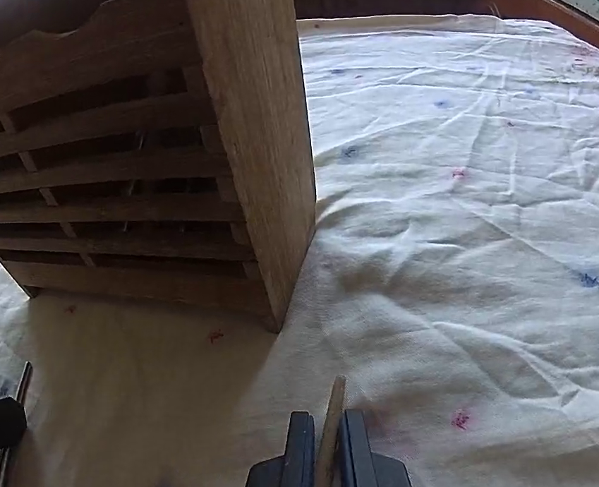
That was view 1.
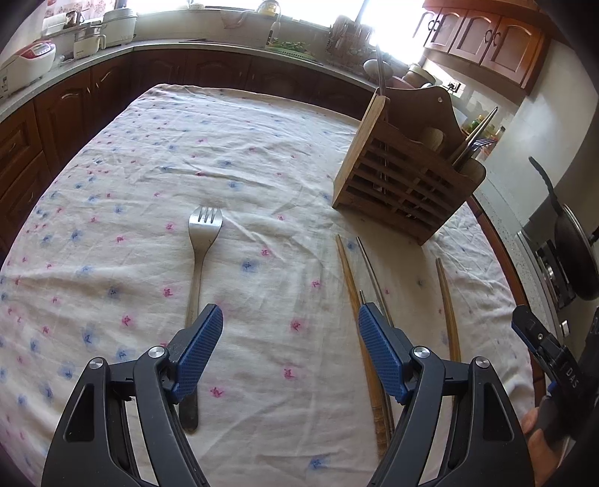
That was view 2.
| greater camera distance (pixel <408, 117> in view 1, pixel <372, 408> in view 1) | Pixel <408, 117> in view 1 |
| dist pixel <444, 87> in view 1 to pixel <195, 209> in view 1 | 0.229 metres |
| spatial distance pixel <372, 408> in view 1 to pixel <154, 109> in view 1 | 0.104 metres |
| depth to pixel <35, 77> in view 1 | 0.096 metres |
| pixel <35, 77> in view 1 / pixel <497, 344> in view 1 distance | 0.162 metres |
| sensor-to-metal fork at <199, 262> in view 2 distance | 0.170 metres |
